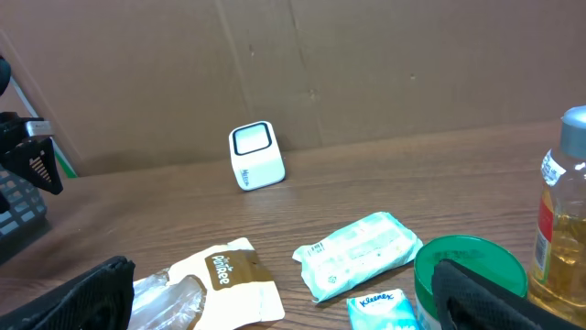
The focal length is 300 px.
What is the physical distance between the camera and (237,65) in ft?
2.014

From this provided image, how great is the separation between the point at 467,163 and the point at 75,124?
3.195 ft

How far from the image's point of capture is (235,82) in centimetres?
63.3

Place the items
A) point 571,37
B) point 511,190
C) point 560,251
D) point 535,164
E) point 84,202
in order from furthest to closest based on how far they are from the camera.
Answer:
1. point 84,202
2. point 571,37
3. point 535,164
4. point 511,190
5. point 560,251

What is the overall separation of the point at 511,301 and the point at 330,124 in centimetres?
56.3

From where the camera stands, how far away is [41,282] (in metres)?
0.450

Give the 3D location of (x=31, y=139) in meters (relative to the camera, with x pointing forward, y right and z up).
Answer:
(0.395, -0.348, 0.032)

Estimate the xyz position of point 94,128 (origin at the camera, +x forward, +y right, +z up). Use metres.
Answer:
(0.826, -0.549, 0.098)

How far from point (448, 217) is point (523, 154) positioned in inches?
7.38

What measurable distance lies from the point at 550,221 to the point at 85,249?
623 mm

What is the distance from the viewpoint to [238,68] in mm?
616

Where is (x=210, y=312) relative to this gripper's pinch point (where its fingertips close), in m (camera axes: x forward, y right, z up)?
(0.190, -0.077, -0.108)

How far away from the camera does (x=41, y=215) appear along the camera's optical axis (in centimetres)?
59.9

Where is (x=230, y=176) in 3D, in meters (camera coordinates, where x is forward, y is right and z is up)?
(0.626, -0.127, -0.027)

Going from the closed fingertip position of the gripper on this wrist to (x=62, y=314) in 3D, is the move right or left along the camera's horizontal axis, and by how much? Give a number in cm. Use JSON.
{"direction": "left", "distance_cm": 5.1}

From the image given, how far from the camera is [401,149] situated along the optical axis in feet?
1.773

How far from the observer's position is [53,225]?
2.077 ft

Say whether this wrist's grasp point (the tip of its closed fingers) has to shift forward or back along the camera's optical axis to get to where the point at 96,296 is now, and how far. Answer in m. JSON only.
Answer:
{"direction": "back", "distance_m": 0.018}

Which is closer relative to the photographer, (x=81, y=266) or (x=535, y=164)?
(x=535, y=164)

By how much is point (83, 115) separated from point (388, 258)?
2.880ft

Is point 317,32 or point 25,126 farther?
point 317,32

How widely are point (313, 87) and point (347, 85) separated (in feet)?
0.219

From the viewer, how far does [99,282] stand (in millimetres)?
78

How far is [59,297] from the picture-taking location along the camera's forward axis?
0.218ft

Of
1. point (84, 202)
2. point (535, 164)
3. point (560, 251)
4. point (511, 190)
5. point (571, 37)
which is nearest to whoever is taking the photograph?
point (560, 251)

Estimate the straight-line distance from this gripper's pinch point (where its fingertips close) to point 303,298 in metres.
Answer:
0.237

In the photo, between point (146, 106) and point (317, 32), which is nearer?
point (317, 32)
